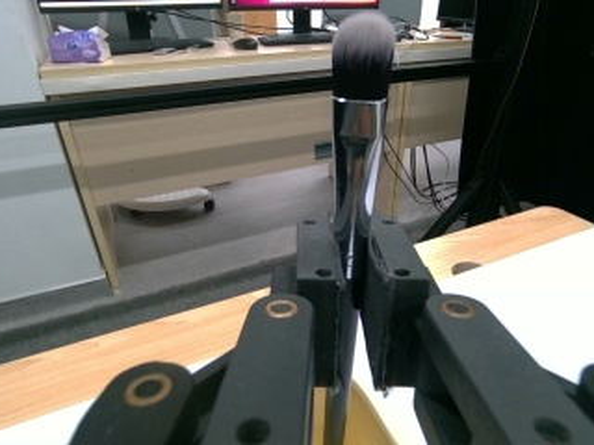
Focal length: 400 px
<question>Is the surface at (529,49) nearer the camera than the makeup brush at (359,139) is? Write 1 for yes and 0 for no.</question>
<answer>0</answer>
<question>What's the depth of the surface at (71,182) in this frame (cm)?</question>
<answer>120.5 cm</answer>
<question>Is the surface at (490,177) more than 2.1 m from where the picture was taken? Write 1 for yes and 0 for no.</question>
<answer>0</answer>
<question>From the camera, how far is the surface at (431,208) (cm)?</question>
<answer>192.7 cm</answer>
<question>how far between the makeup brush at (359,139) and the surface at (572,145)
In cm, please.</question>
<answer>160.3 cm</answer>
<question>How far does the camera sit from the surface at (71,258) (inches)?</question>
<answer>51.7 in</answer>
